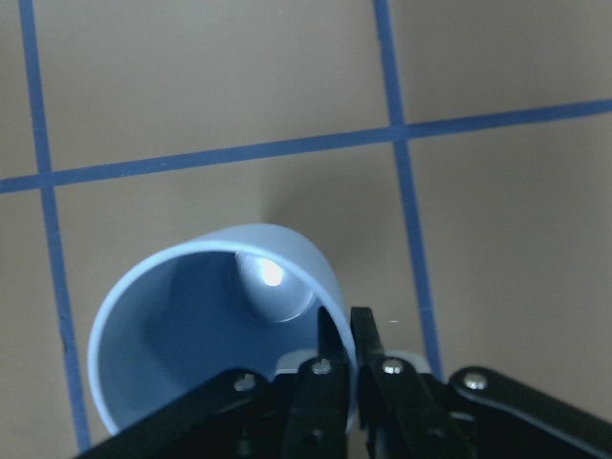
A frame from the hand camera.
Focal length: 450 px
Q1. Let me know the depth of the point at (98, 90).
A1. 30.1 centimeters

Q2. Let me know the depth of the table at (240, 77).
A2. 29.9 centimeters

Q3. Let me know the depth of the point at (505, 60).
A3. 29.5 centimeters

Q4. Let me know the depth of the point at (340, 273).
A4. 29.7 centimeters

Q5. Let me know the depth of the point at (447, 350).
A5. 29.6 centimeters

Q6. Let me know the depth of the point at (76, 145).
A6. 30.2 centimeters

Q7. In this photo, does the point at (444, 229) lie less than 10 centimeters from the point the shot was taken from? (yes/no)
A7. no

